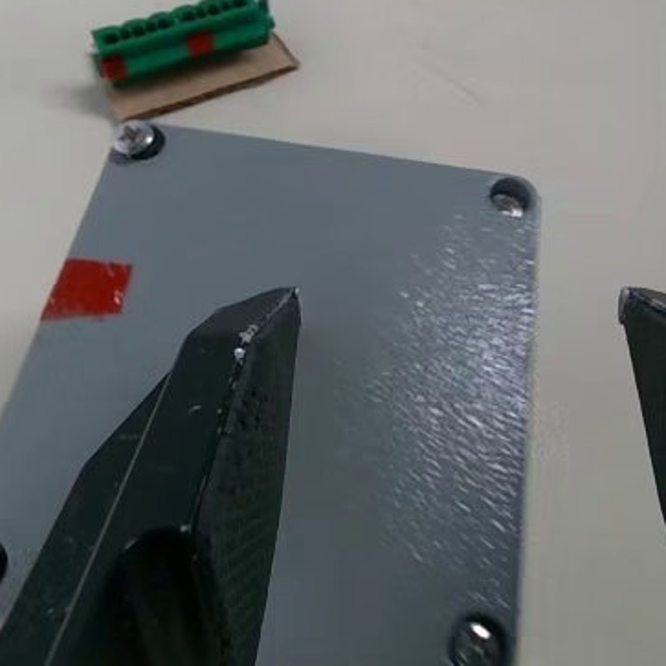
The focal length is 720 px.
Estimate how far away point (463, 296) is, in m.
0.120
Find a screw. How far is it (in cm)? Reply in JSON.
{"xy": [138, 140], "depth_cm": 12.8}
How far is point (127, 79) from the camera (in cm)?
20.2
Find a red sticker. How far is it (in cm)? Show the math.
Pixel: (88, 290)
Endpoints: (54, 289), (125, 289)
Size in pixels = 125 − 54 = 71 px
Physical size ≈ 1.1 cm
Depth = focal length × physical size / size in pixels = 720 × 1.1 / 71 = 11.2 cm
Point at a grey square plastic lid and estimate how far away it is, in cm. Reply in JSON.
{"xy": [406, 255], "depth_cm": 12.3}
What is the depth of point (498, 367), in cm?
11.4
